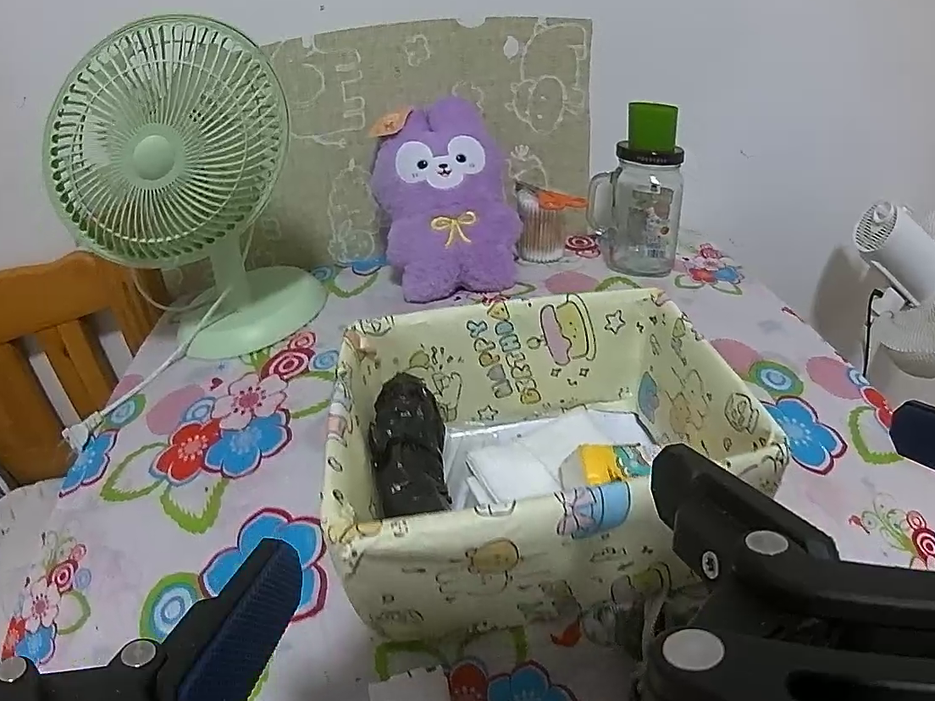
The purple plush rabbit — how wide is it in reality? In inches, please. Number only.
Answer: 4.7
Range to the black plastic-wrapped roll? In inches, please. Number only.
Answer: 10.4
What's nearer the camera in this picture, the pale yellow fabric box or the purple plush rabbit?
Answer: pale yellow fabric box
